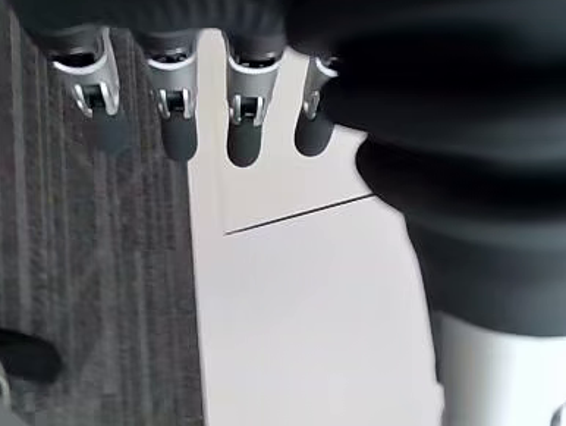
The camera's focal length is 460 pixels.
If I'm looking through this camera, how far away is the spot at pixel (562,33)? Answer in a sentence.
=> The camera depth at the spot at pixel (562,33) is 4.6 centimetres.
If I'm looking through this camera, how far away is the spot at pixel (337,288)? Answer in a sentence.
=> The camera depth at the spot at pixel (337,288) is 52.2 centimetres.
If I'm looking through this camera, how far away is the spot at pixel (393,221)? Answer in a sentence.
=> The camera depth at the spot at pixel (393,221) is 47.0 centimetres.
If I'm looking through this camera, how far away is the spot at pixel (75,159)? Answer in a sentence.
=> The camera depth at the spot at pixel (75,159) is 68.0 centimetres.
If I'm looking through this camera, how far away is the spot at pixel (191,22)? Answer in a sentence.
=> The camera depth at the spot at pixel (191,22) is 7.9 centimetres.
If I'm looking through this camera, how far away is the spot at pixel (263,341)? Answer in a sentence.
=> The camera depth at the spot at pixel (263,341) is 62.6 centimetres.
Is the spot at pixel (349,332) less than 70 centimetres away from where the picture was taken? Return a boolean.
=> True
